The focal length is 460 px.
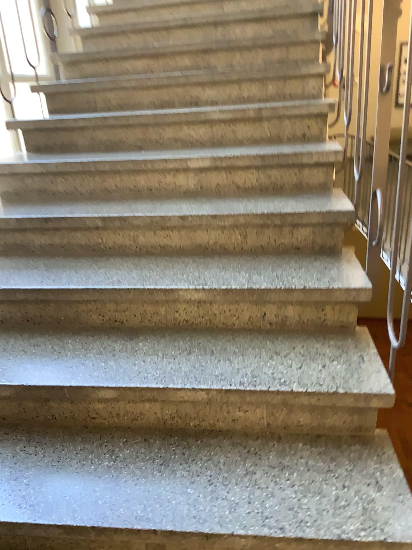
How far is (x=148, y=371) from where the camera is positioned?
1327mm

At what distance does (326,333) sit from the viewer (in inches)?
57.2

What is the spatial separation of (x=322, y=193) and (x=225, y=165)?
43 centimetres

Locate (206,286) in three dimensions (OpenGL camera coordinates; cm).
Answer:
(0, -6, -150)

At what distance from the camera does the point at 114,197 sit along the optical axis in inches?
77.4

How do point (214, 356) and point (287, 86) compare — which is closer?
point (214, 356)

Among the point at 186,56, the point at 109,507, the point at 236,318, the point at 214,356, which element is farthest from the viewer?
the point at 186,56

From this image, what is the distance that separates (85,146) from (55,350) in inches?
46.5

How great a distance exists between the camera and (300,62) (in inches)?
95.0

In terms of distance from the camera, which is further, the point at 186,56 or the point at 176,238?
the point at 186,56

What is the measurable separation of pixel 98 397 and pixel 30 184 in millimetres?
1166

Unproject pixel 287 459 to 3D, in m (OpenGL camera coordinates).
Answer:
(0.22, -0.50, -1.20)

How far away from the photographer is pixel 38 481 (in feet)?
3.87

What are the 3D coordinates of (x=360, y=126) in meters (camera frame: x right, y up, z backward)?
(0.54, 0.49, -1.58)

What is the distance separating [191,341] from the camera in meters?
1.45

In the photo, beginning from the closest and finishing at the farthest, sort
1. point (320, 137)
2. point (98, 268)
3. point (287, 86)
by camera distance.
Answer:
point (98, 268) → point (320, 137) → point (287, 86)

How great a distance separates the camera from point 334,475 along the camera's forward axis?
3.72 ft

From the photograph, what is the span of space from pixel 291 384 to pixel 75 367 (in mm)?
643

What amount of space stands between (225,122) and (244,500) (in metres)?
1.69

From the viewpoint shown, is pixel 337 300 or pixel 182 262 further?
pixel 182 262

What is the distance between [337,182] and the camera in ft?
6.11

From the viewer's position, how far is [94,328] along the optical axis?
62.8 inches

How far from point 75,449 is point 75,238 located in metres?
0.85
